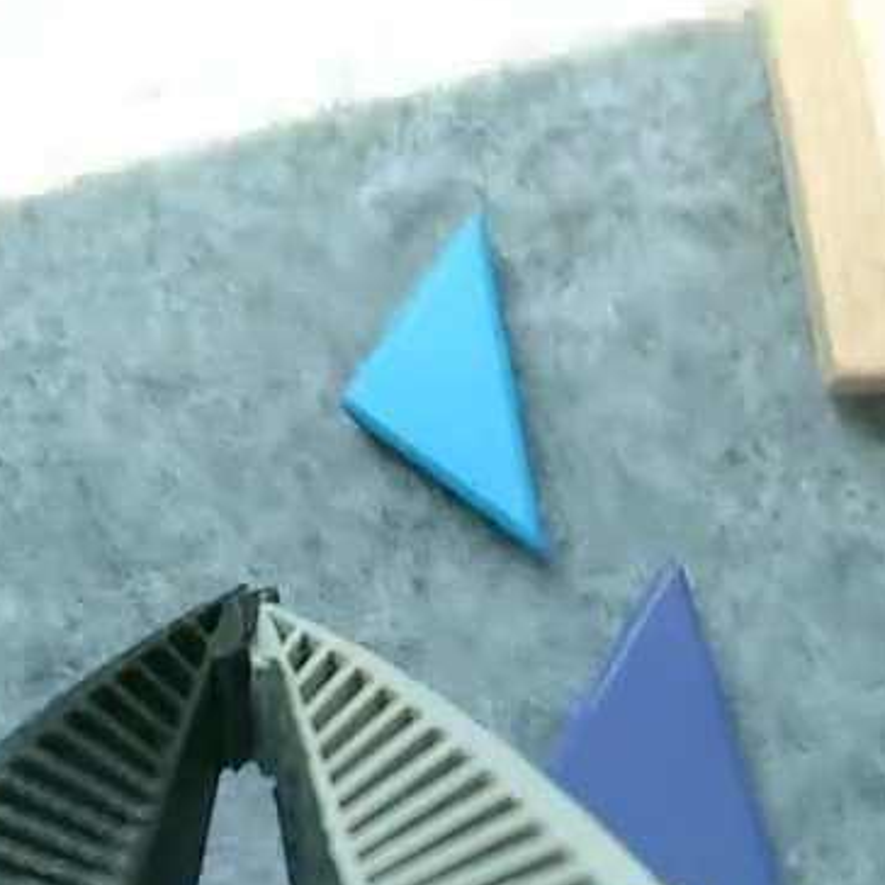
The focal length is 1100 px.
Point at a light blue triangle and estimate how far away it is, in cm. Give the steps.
Pixel: (460, 385)
Endpoints: (351, 415), (518, 382)
Size in the image = sqrt((518 - 351)^2 + (415 - 382)^2) = 170 px
Real size ≈ 2.3 cm
Distance = focal length * real size / size in the image = 1100 * 2.3 / 170 = 14.9 cm
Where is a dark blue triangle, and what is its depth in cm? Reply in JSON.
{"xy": [669, 771], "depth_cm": 13.4}
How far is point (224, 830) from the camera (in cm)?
15.6
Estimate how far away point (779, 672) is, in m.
0.142
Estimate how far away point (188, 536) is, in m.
0.165
